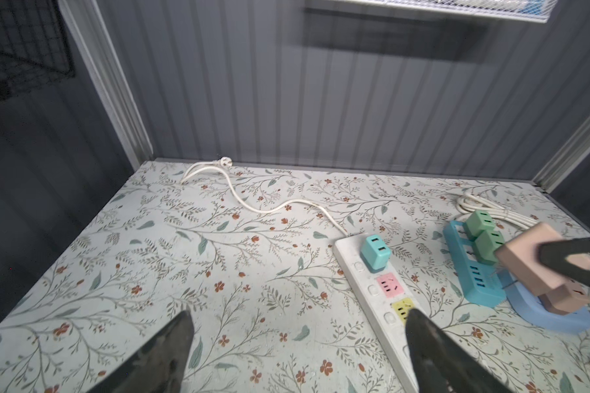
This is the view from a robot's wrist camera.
<question>Which way must the blue power strip move to reach the teal plug @ <376, 252>, left or right?</question>
<answer>left</answer>
<question>left or right: which way does the teal plug @ <376, 252> go to reach the pink plug @ <528, 262>?</question>
<answer>right</answer>
<question>From where the camera sits, is the pink plug @ <528, 262> farther or closer than the blue power strip?</question>
<answer>closer</answer>
<question>The teal plug @ <376, 252> doesn't move, so does the pink plug @ <528, 262> have to travel farther from the camera or closer to the camera to get to it?</question>
<answer>farther</answer>
